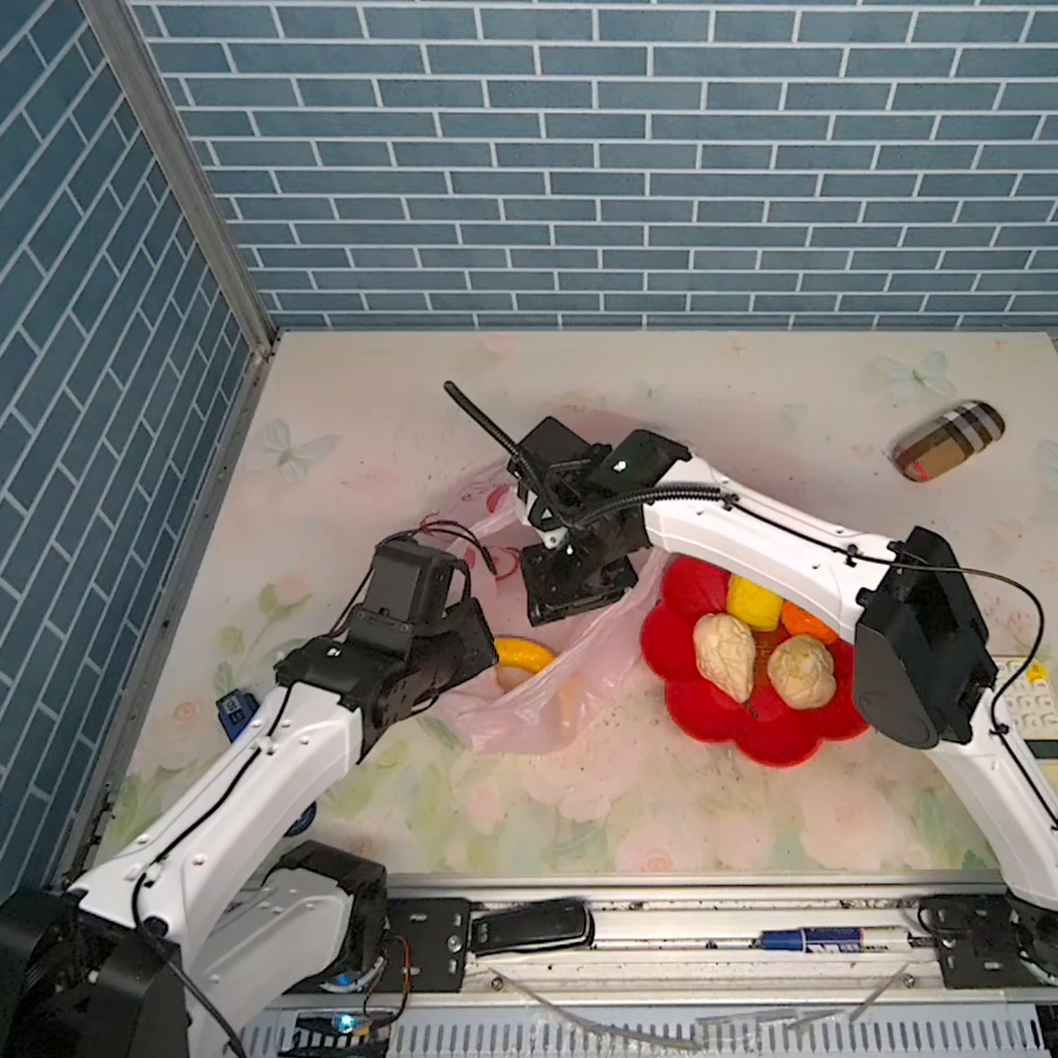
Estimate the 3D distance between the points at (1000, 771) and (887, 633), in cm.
16.7
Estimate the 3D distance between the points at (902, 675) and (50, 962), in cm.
48.7
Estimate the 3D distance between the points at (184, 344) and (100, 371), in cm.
18.7
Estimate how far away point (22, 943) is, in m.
0.404
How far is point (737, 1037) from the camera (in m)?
0.715
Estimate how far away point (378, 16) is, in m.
0.919
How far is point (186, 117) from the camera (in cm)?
100.9
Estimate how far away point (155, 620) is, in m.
0.999
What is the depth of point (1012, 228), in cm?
113.8
